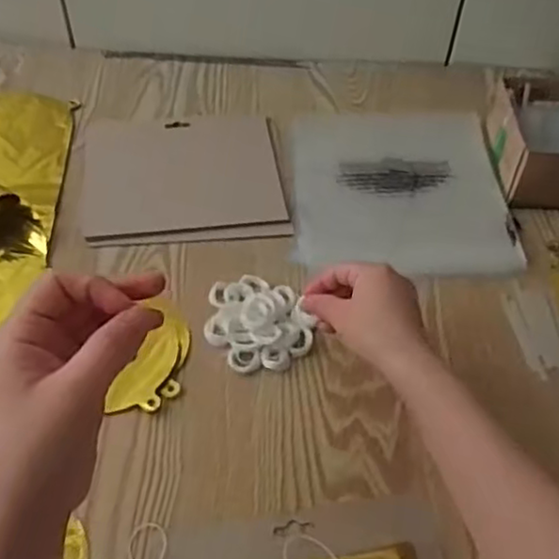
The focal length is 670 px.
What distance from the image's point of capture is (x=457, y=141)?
2.370 feet

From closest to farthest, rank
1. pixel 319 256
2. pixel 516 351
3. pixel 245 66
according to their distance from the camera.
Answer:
pixel 516 351, pixel 319 256, pixel 245 66

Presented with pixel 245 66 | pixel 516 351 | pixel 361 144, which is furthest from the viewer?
pixel 245 66

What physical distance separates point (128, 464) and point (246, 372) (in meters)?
0.115

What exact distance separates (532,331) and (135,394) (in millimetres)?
338

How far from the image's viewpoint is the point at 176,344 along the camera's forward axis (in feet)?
1.811

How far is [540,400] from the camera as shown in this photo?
535 millimetres

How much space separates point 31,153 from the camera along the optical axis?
2.251ft

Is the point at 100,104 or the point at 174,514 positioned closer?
the point at 174,514

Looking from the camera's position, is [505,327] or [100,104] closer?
[505,327]

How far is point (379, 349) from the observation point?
1.457 feet

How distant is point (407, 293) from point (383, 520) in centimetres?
16.2

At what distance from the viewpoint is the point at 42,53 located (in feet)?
2.684

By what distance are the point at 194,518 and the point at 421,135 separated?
47.1cm

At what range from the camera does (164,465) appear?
48.9 centimetres

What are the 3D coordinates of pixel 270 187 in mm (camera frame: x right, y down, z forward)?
(-9, -93, 677)

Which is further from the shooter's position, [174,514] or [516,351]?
[516,351]

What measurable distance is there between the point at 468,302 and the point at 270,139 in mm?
276

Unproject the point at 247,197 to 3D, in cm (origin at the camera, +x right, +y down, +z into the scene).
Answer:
(-3.3, -8.3, 67.2)

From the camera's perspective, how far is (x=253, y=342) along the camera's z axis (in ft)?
1.780

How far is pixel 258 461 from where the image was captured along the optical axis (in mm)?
496

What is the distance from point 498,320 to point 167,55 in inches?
20.03

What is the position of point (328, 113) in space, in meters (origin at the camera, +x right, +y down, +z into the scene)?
(0.056, -0.188, 0.760)
